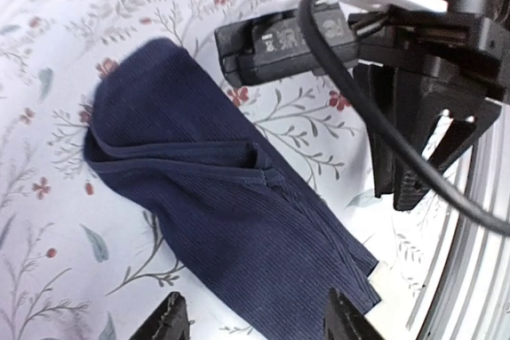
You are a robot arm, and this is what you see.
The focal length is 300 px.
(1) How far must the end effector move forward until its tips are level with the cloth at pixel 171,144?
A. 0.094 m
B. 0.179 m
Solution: A
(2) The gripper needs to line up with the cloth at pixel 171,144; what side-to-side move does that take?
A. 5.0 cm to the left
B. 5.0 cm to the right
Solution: A
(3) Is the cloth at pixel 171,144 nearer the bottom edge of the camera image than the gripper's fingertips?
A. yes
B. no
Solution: B
